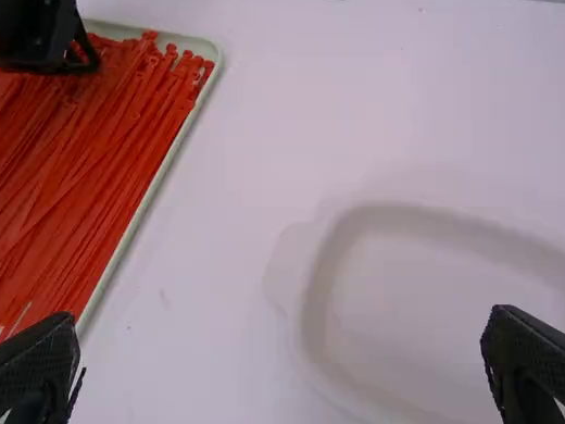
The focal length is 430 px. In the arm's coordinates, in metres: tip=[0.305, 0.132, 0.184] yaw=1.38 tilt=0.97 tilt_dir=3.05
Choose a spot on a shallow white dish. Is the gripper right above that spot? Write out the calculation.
Shallow white dish: pixel (453, 291)
Spot straight below the gripper: (328, 384)
Error right in the image ≈ 0.089 m
Error up in the image ≈ 0.060 m
Image right, in the arm's axes = (cos(yaw), sin(yaw)) = (cos(1.38), sin(1.38)) = (0.190, 0.982)
Image up, in the arm's axes = (-sin(yaw), cos(yaw)) = (-0.982, 0.190)
Move = error right × image right + error up × image up = 0.089 × (0.190, 0.982) + 0.060 × (-0.982, 0.190) = (-0.042, 0.099) m
Goal = tip + move = (0.305, 0.132) + (-0.042, 0.099) = (0.263, 0.231) m
Distance to move = √((-0.042)² + 0.099²) = 0.108 m
Lined up (within 0.02 m)? 0.108 ≥ 0.02, so no
